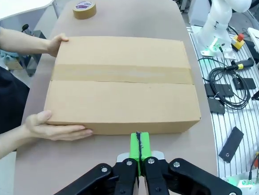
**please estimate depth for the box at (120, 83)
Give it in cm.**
Its depth is about 37.9 centimeters.

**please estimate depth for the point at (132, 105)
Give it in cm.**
Its depth is about 35.5 centimeters.

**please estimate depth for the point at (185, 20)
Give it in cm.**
Its depth is about 207.8 centimeters.

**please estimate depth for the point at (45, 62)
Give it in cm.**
Its depth is about 53.9 centimeters.

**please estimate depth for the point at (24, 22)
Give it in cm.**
Its depth is about 208.9 centimeters.

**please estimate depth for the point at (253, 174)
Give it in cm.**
Its depth is about 44.3 centimeters.

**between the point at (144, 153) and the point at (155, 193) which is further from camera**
The farther one is the point at (144, 153).

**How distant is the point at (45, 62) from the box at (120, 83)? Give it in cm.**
Roughly 34.9 centimeters.

